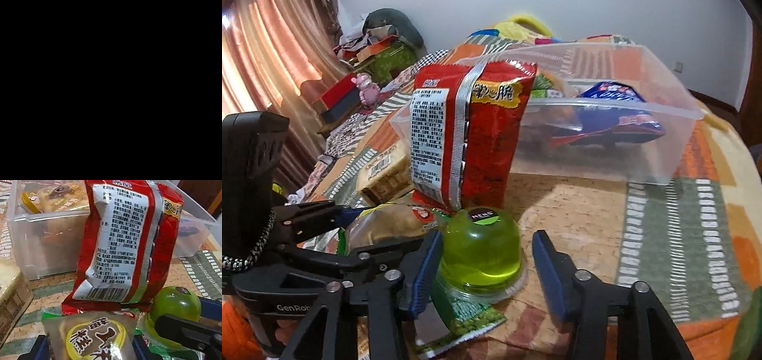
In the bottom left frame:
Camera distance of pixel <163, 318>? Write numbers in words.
eleven centimetres
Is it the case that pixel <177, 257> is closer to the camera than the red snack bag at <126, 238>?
no
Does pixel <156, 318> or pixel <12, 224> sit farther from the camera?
pixel <156, 318>
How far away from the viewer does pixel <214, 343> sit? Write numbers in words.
eight centimetres
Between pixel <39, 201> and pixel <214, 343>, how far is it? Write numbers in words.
nineteen centimetres
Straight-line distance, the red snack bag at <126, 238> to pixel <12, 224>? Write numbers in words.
eight centimetres
